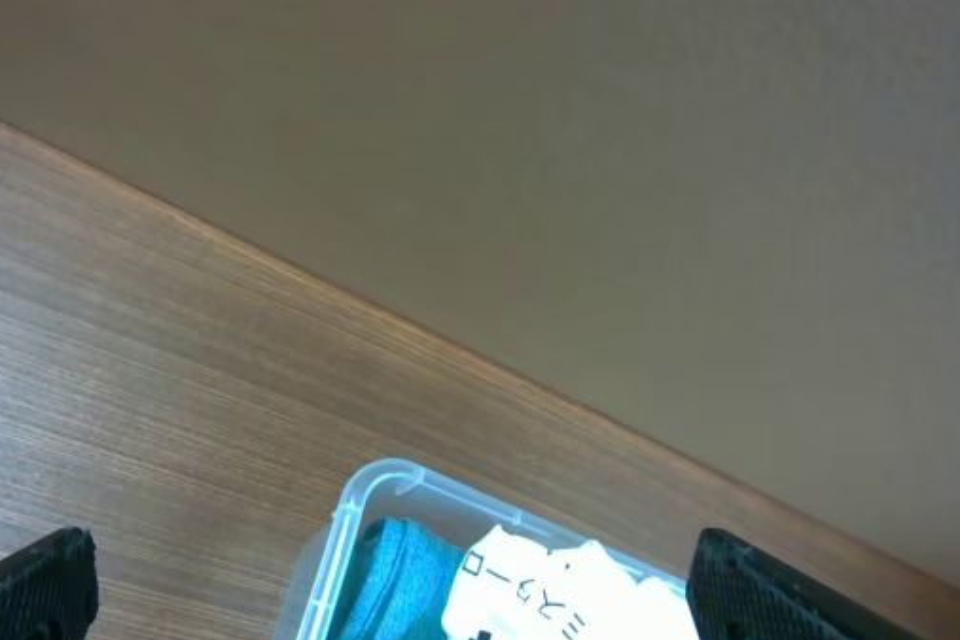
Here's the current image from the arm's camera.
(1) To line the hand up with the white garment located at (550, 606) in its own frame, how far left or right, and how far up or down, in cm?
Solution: 7.2 cm to the right; 16.7 cm down
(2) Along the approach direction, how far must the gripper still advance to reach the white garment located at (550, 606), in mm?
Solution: 134 mm
